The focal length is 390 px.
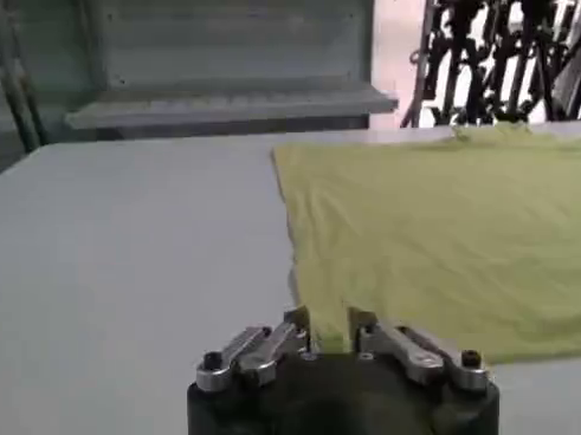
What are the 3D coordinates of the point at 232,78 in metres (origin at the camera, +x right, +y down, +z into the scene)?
(-0.201, -0.484, 1.375)

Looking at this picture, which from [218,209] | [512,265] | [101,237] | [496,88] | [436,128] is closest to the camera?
[512,265]

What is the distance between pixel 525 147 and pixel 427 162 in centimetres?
17.8

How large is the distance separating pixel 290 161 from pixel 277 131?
0.94 metres

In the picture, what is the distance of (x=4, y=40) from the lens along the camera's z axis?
851 mm

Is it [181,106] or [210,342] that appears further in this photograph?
[181,106]

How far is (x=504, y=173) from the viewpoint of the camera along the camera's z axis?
484 mm

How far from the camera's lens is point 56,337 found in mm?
256

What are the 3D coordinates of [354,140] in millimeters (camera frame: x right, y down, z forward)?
(101, -121, 611)

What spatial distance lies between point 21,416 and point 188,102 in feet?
3.38

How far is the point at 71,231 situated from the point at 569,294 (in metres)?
0.43

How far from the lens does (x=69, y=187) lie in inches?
18.41

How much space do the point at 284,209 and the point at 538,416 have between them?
0.908 ft

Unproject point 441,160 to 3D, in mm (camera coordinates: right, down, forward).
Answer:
(206, -78, 524)

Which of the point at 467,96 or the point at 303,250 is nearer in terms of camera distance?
the point at 303,250

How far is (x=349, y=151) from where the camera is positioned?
55.5 cm

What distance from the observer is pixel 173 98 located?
117.4 cm

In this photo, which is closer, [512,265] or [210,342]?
[210,342]

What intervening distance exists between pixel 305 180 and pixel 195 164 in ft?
0.52

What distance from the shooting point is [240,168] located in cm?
51.1

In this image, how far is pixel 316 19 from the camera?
1.32m

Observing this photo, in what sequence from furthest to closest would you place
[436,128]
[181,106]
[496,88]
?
1. [496,88]
2. [181,106]
3. [436,128]

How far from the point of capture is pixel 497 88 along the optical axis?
1.26 metres
